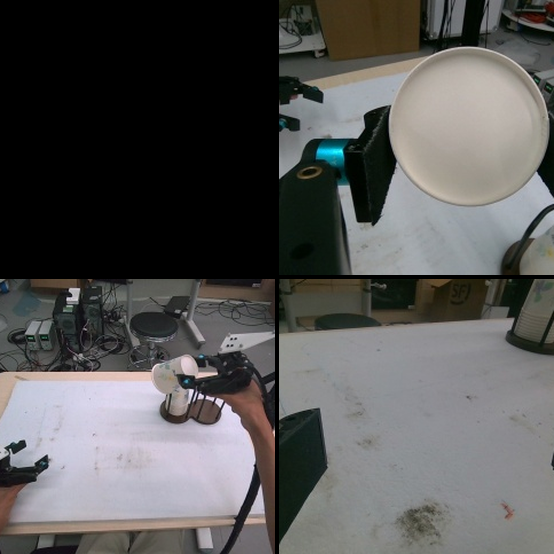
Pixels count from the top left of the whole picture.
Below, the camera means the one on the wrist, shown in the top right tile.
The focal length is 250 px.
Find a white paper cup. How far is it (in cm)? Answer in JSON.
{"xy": [468, 124], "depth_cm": 9.6}
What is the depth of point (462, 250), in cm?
36.0
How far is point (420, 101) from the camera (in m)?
0.096
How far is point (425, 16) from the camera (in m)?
2.070
